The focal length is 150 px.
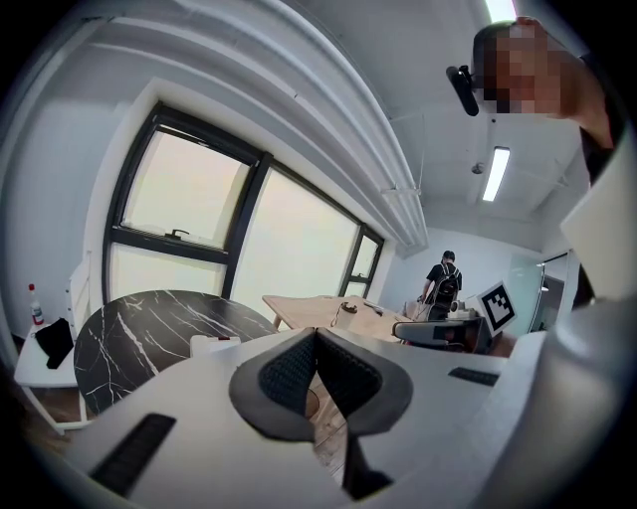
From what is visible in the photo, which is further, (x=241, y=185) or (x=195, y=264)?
(x=241, y=185)

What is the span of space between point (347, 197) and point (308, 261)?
841 mm

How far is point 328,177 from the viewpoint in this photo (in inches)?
47.86

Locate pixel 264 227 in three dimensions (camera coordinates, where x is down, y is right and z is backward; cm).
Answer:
(-24.7, -46.7, -129.6)

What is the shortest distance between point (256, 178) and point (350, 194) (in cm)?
91.7

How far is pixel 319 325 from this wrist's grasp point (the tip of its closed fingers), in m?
0.793

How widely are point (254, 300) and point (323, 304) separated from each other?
690mm

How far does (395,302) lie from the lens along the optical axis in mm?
3137

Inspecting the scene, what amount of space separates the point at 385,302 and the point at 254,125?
3.638m

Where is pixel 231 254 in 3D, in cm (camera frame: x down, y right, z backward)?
(0.3, -64.4, -105.4)

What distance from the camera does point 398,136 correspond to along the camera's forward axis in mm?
1751

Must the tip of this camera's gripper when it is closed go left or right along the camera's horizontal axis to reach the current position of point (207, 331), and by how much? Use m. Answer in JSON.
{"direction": "left", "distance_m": 0.437}

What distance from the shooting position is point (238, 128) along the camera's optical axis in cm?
77.9

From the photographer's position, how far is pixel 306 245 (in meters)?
1.658

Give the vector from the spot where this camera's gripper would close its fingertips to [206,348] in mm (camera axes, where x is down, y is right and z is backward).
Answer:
(207, -311, -211)

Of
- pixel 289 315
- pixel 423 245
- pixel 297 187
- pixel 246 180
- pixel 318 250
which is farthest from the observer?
pixel 423 245

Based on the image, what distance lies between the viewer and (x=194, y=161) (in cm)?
78.7

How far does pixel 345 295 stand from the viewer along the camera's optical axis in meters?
2.402

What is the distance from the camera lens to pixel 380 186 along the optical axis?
142.1 cm

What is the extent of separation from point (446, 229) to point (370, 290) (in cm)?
233.6

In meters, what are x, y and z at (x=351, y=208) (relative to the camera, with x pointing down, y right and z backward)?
(-0.583, 0.445, -1.812)

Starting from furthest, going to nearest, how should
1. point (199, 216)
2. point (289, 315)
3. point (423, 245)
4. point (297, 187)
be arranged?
point (423, 245) → point (297, 187) → point (199, 216) → point (289, 315)

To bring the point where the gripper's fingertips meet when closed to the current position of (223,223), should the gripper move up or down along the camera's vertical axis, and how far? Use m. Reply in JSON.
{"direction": "up", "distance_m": 0.299}

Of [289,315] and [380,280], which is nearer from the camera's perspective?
[289,315]

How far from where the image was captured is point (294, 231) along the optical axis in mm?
1517

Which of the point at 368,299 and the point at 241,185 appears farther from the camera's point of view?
the point at 368,299

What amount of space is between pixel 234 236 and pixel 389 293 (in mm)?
3194
